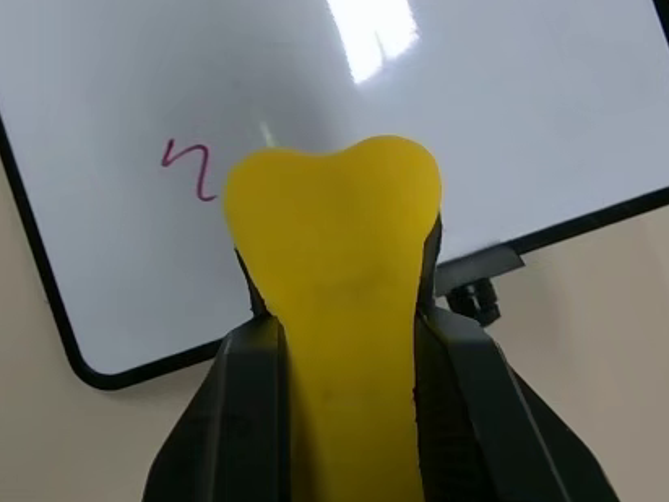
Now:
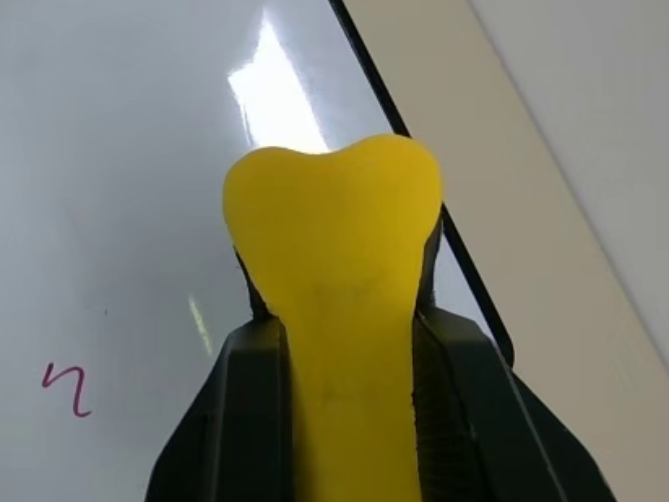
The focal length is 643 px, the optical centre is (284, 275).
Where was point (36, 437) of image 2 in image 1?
[156, 222]
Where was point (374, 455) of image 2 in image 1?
moved
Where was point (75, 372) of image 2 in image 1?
[199, 151]
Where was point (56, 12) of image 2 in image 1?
out of view
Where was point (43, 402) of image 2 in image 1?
[163, 183]
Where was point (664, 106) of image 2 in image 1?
out of view
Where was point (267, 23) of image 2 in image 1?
out of view
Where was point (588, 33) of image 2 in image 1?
out of view
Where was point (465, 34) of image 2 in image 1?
out of view
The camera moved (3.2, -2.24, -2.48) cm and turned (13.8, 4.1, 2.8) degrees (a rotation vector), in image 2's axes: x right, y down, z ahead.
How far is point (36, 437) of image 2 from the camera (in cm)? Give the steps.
Match in image 1: (156, 222)
Lens distortion: small
Without the rotation = (156, 222) rotated by (-13.8, -4.1, -2.8) degrees = (107, 386)
Parallax in x = 107 - 36 = 71 px
Pixels from centre = 107 - 284 = -177 px
Depth = (focal length * move right - pixels from centre * move ahead) / parallax = (643 * 3.2 - (-177) * (-2.48)) / 71 = (2057.6 - 438.96) / 71 = 1618.64 / 71 = 22.8 cm
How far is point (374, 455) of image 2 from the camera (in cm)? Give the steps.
Match in image 1: it moved, so can't triangulate
Depth by eye: about 8.4 cm
